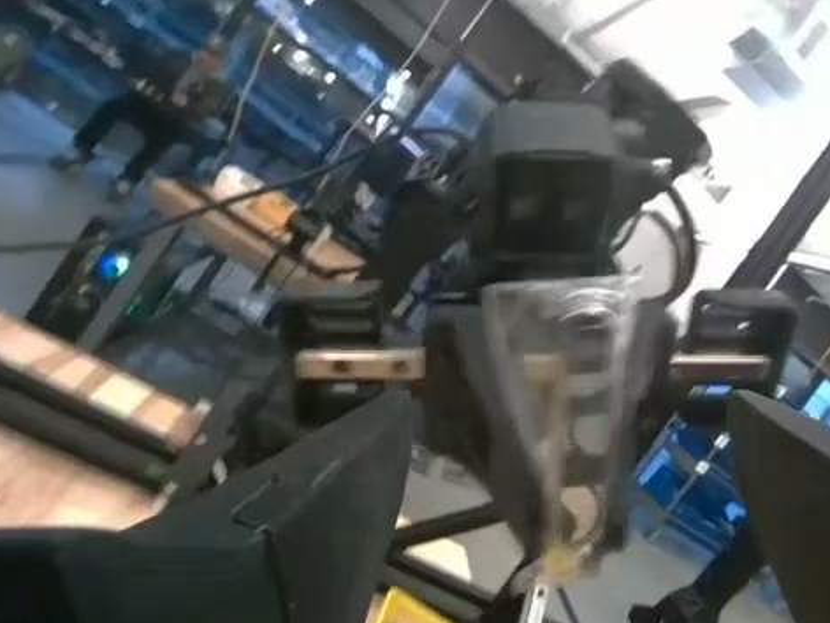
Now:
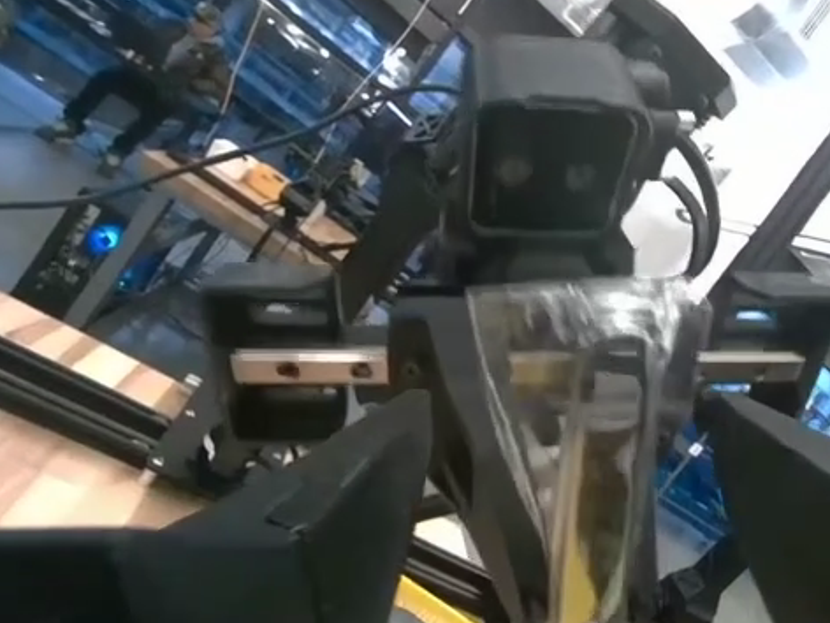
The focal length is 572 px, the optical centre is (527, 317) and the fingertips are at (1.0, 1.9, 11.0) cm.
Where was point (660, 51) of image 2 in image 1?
[651, 113]
